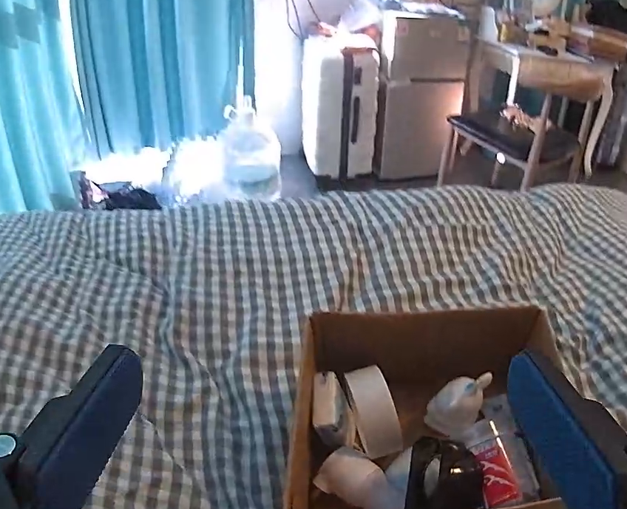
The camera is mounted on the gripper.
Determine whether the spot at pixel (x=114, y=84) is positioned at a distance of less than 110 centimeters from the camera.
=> No.
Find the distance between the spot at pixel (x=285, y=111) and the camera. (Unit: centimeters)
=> 228.5 centimeters.
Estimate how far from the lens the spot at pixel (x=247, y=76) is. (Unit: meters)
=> 2.170 meters.
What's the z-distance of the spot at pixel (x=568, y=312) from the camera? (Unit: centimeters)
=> 52.5 centimeters.
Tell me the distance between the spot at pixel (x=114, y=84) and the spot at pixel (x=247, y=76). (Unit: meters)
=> 0.691 meters.
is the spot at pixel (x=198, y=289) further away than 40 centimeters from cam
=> Yes.
